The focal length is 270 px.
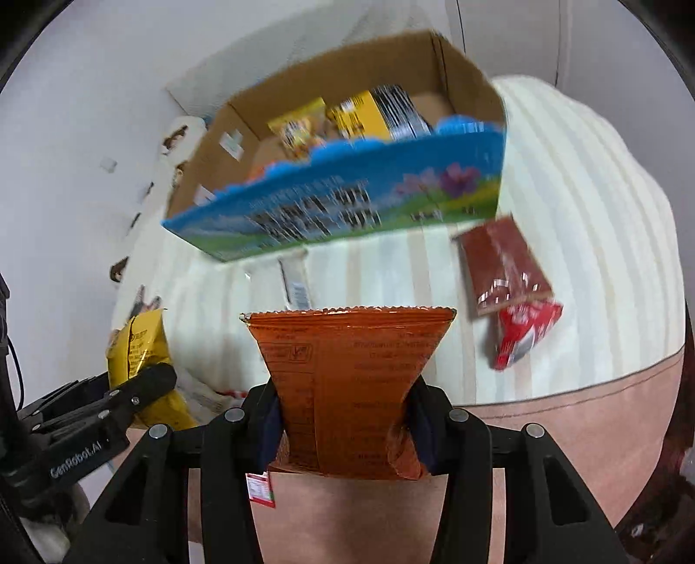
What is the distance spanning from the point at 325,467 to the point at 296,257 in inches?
8.69

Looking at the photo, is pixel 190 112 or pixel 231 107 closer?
pixel 231 107

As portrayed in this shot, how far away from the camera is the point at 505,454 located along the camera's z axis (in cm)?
5.9

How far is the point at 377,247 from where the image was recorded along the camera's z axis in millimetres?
245

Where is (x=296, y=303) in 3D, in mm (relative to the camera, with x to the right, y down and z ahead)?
(-51, 9, 254)

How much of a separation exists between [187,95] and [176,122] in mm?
228

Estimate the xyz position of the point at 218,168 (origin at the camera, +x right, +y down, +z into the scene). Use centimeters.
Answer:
(-18.1, -17.3, 30.7)

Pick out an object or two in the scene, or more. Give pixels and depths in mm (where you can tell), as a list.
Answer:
- brown packet (504, 264)
- yellow bag (139, 352)
- red packet (521, 329)
- orange snack packet (347, 372): 85 mm

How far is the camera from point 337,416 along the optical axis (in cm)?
8.5

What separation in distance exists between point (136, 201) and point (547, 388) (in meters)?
1.564

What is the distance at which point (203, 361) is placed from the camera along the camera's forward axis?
26.7 centimetres

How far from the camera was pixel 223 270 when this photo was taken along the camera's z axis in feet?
0.987

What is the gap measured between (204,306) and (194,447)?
0.868ft

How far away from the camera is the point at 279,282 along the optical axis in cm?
26.9

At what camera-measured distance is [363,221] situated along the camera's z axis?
0.771ft

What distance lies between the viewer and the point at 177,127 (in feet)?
3.566

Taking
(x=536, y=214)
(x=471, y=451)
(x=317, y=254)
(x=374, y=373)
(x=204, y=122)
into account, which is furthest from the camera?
(x=204, y=122)

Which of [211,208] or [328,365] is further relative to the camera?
[211,208]
